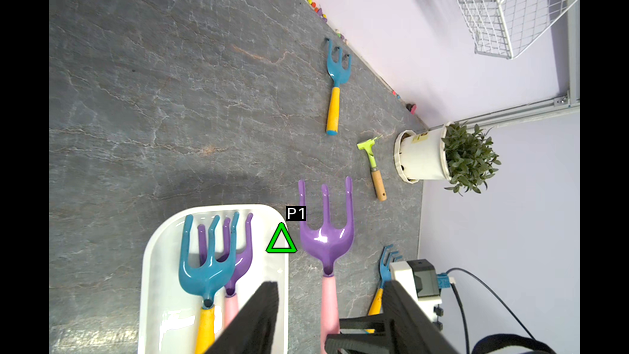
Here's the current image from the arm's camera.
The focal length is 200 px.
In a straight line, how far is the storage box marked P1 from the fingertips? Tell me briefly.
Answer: Around 22.7 centimeters, I'd say.
